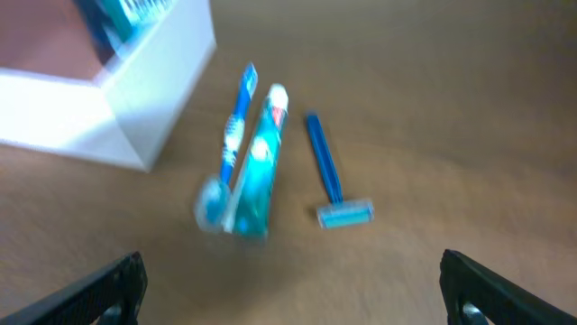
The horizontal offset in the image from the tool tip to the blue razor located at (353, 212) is 51 mm right.
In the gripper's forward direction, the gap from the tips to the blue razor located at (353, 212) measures 116 mm.
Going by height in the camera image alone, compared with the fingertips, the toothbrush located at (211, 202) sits higher.
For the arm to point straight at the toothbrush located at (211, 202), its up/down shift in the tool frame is 47 mm down.
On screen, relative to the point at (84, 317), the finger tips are higher.
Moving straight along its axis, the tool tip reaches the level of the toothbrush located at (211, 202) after 113 mm.
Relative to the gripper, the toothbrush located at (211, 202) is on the left.
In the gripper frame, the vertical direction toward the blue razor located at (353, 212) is down.
